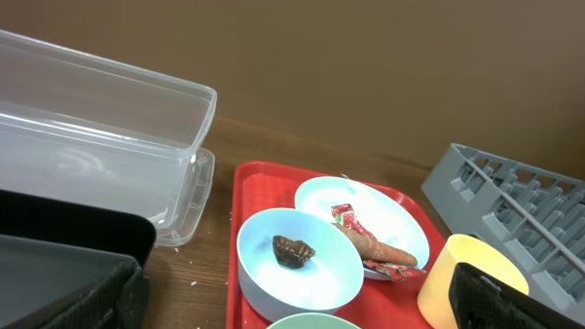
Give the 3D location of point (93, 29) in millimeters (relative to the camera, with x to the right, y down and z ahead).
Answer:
(-323, -220, 518)

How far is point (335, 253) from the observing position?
1.047 ft

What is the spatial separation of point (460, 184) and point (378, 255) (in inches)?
10.20

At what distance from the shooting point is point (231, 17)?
52.2 centimetres

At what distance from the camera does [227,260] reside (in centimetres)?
31.7

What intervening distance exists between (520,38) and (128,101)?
669 mm

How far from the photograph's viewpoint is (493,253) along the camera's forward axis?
0.314 meters

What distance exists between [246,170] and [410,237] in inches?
9.48

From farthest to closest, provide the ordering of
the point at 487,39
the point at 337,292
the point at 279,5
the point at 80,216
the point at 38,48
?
1. the point at 487,39
2. the point at 279,5
3. the point at 38,48
4. the point at 337,292
5. the point at 80,216

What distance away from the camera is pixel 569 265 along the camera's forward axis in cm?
33.4

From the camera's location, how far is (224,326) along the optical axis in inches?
10.21

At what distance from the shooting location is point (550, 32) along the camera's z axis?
56.8 centimetres

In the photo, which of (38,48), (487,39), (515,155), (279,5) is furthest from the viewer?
(515,155)

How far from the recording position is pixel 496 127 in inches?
26.12

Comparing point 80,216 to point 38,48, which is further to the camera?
point 38,48

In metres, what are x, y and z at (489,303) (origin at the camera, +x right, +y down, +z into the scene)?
(0.047, 0.033, 0.074)

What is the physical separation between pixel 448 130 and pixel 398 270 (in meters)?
0.440

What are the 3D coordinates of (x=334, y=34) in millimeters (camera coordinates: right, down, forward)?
(73, -226, 547)

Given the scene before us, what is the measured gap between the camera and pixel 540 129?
67.6 cm

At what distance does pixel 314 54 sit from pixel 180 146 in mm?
286

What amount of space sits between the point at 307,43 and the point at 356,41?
8.8 cm

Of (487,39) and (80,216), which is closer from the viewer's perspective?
(80,216)

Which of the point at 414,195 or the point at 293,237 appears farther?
the point at 414,195
